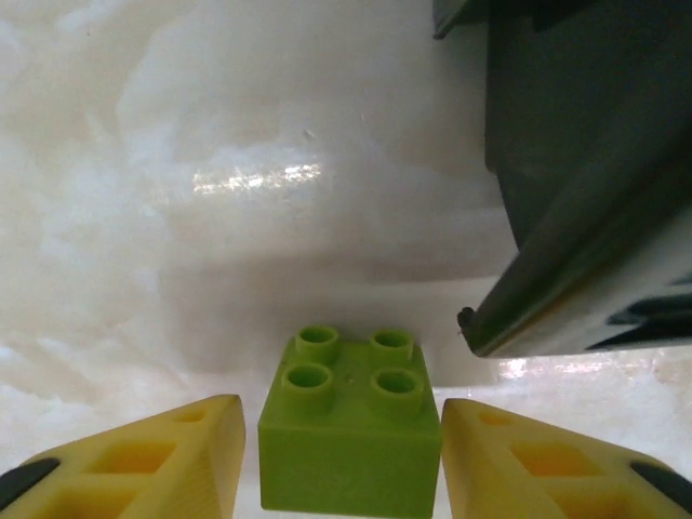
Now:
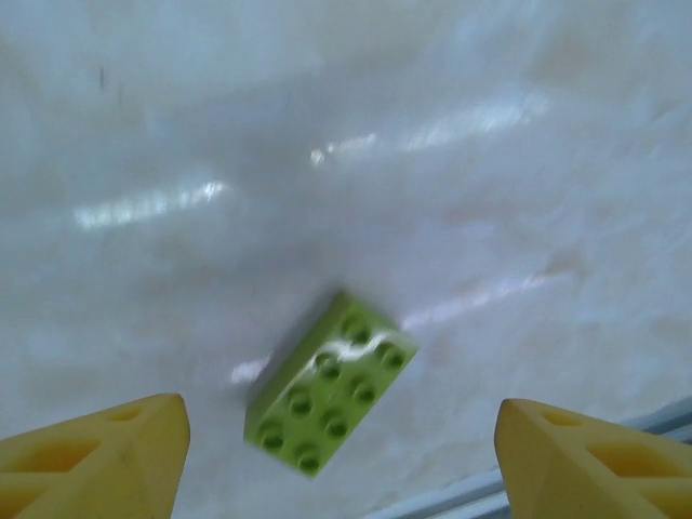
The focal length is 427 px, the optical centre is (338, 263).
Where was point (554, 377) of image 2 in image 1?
out of view
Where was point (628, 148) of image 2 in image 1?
out of view
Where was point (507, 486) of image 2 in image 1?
on the gripper
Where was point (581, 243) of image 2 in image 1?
out of view
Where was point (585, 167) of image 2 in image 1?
out of view
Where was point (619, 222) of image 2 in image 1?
out of view
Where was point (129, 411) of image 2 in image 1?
on the gripper
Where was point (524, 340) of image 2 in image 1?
out of view
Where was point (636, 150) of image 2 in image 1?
out of view
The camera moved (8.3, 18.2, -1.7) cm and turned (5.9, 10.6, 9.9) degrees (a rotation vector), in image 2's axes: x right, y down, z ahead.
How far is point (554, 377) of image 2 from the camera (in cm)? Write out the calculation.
In image 1: out of view, so can't triangulate
Estimated depth ≈ 18.7 cm
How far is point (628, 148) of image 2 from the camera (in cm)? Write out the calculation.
In image 1: out of view, so can't triangulate
Estimated depth ≈ 17.1 cm
